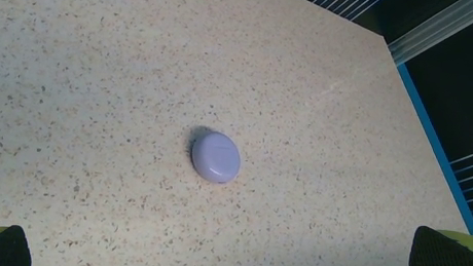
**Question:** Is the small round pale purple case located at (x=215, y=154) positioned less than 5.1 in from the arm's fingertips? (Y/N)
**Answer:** N

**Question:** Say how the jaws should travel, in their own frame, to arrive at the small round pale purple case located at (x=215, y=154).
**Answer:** left: 0.2 in; down: 5.3 in; forward: 9.3 in

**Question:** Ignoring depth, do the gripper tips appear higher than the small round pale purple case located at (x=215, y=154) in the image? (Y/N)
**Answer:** N

